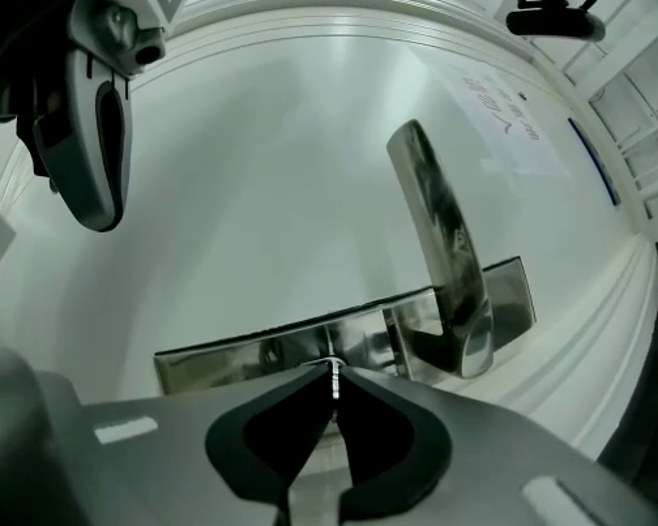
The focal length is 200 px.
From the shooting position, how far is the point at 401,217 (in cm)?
15.7

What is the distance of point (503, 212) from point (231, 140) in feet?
0.950

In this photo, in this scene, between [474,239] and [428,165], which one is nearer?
[428,165]

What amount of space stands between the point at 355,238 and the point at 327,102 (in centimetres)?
16.2

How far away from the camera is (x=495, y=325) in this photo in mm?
132

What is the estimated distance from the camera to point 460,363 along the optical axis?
0.077 metres

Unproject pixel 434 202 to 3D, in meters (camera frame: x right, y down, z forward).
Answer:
(0.049, -0.029, 0.084)

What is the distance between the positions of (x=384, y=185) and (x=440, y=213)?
92mm

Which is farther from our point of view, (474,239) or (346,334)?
(474,239)

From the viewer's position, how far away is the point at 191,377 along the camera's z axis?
116 millimetres

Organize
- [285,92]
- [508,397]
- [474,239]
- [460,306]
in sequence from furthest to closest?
1. [285,92]
2. [474,239]
3. [508,397]
4. [460,306]

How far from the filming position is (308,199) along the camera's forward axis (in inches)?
6.20

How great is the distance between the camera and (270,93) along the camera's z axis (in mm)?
186

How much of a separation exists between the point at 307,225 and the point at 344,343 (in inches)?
3.64

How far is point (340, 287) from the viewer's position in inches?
5.65

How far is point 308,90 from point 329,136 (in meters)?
0.083

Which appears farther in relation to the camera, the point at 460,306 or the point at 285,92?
the point at 285,92

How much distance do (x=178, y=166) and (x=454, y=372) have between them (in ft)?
0.911

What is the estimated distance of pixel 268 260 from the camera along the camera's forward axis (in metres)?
0.147

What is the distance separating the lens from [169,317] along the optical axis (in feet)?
0.443

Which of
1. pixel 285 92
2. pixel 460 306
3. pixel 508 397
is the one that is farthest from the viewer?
pixel 285 92

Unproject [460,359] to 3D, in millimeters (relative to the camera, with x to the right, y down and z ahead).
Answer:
(62, 46, 76)

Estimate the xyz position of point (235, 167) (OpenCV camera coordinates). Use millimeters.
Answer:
(-86, -87, 163)
